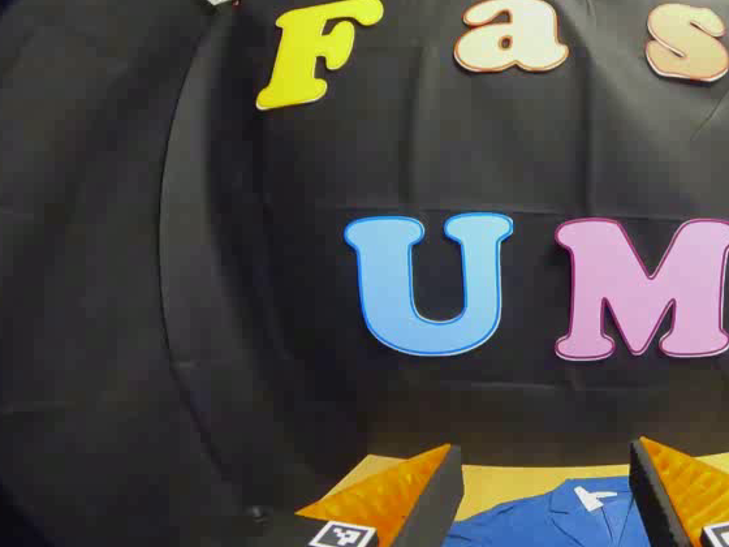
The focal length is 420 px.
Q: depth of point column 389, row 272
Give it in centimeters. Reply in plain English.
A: The distance from the camera to point column 389, row 272 is 84.1 centimeters.
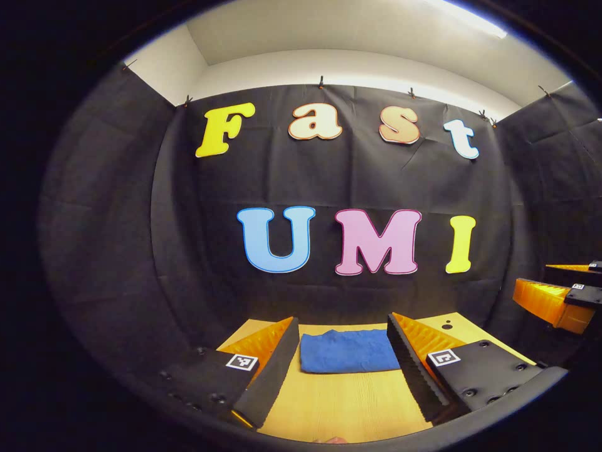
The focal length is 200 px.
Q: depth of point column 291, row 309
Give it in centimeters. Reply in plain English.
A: The distance from the camera to point column 291, row 309 is 58.4 centimeters.
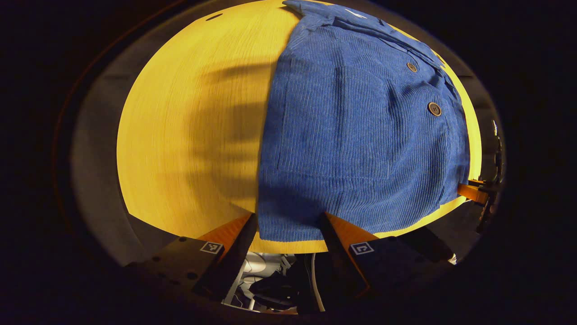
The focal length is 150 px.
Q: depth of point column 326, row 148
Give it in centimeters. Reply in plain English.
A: The distance from the camera to point column 326, row 148 is 13.3 centimeters.
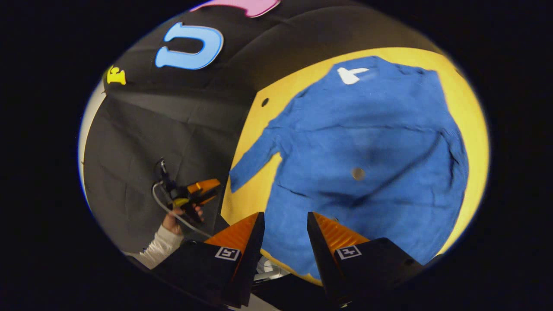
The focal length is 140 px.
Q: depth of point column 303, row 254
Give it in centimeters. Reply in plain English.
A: The distance from the camera to point column 303, row 254 is 21.7 centimeters.
